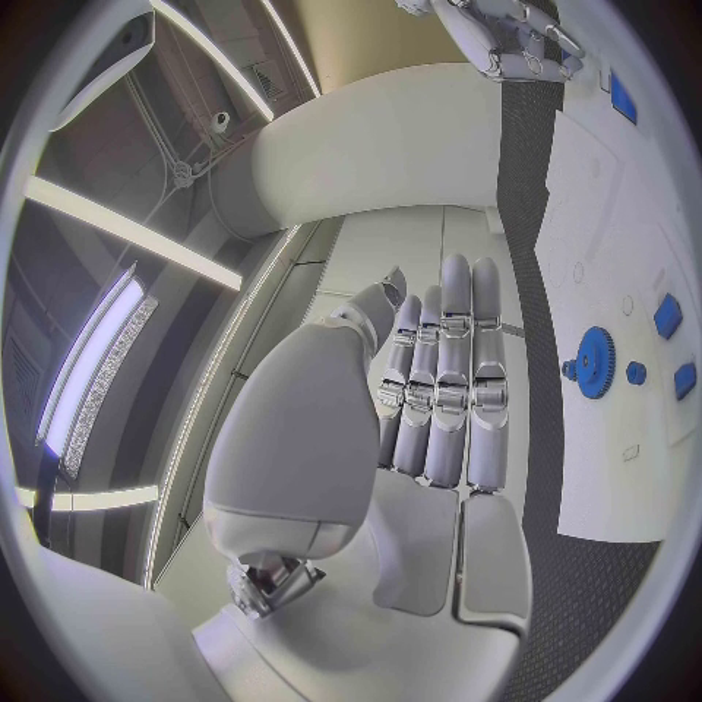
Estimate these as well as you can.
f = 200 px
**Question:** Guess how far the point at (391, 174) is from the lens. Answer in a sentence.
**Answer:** From the viewpoint of this photo, the point at (391, 174) is 83.1 cm away.

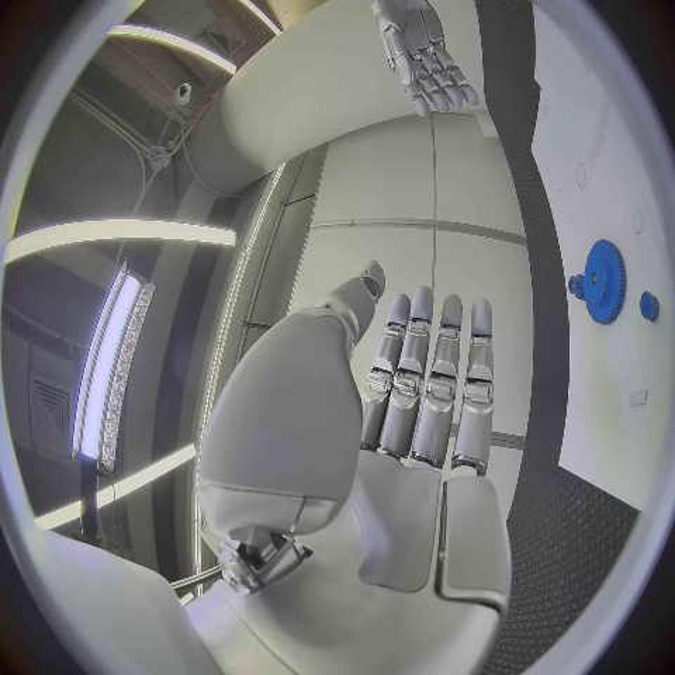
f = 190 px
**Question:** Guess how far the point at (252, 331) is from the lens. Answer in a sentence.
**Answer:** From the viewpoint of this photo, the point at (252, 331) is 147.9 cm away.

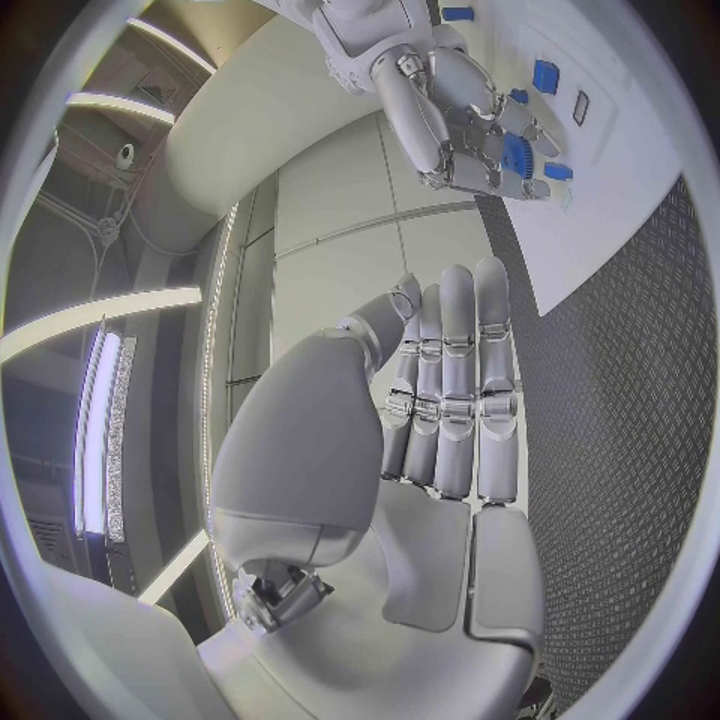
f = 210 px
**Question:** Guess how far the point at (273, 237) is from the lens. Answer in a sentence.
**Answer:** From the viewpoint of this photo, the point at (273, 237) is 132.9 cm away.

